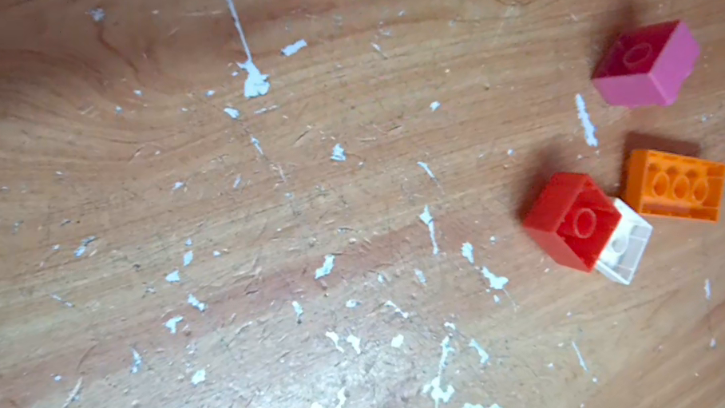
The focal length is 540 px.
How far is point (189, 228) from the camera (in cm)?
20.2
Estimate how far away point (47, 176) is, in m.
0.182
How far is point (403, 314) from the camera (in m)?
0.241
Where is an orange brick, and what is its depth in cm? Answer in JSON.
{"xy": [674, 186], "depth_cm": 28.3}
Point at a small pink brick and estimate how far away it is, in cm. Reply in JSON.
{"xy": [647, 66], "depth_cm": 24.5}
